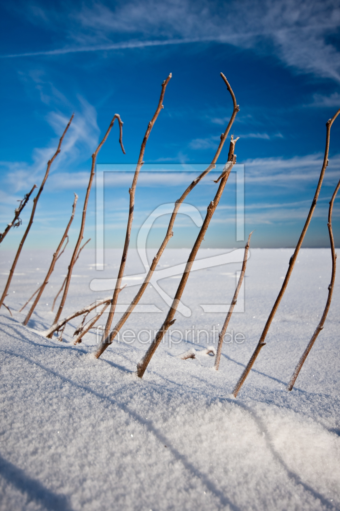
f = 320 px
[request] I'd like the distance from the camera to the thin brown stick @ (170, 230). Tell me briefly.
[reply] The thin brown stick @ (170, 230) is at a depth of 46.7 centimeters.
